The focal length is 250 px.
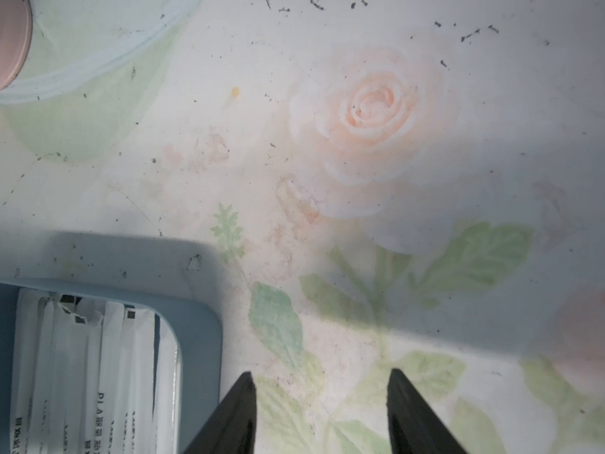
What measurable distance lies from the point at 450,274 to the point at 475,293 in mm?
15

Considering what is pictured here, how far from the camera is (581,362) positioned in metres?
0.112

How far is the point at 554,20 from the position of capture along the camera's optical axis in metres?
0.122

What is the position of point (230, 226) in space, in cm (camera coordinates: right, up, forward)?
(-4.6, 0.0, 16.8)

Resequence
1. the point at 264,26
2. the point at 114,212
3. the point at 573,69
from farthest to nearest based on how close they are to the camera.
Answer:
the point at 114,212, the point at 264,26, the point at 573,69

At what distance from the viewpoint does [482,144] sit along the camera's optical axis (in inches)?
5.06

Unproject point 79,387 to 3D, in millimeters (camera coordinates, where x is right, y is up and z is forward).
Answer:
(-157, -106, 185)

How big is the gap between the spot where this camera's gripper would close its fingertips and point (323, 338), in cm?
5.6

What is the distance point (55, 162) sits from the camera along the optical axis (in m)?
0.215

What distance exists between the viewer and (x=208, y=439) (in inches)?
2.54

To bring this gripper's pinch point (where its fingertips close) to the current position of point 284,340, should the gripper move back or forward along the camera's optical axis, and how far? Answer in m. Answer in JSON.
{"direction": "forward", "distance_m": 0.061}

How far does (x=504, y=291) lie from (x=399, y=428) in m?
0.089

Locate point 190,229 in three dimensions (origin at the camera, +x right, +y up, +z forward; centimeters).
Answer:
(-7.6, -0.2, 17.7)

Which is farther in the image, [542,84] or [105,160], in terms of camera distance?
[105,160]

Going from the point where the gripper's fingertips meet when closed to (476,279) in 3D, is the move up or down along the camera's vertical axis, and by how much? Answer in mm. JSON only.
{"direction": "up", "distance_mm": 28}

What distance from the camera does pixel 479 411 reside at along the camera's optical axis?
0.124 m

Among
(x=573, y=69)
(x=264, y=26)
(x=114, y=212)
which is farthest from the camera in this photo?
(x=114, y=212)

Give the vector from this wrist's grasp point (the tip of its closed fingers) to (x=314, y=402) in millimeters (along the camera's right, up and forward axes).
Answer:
(2, -43, 55)

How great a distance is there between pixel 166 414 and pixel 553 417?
219 mm

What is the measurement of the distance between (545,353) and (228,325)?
6.81 inches

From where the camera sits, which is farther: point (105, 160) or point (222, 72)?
point (105, 160)

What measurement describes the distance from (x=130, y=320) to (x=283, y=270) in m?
0.114

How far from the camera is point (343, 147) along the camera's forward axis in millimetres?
149

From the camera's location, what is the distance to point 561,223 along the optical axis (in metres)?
0.117

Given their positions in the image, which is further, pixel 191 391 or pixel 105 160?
pixel 105 160

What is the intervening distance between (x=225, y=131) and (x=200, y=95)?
3.1cm

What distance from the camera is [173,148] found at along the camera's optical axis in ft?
0.602
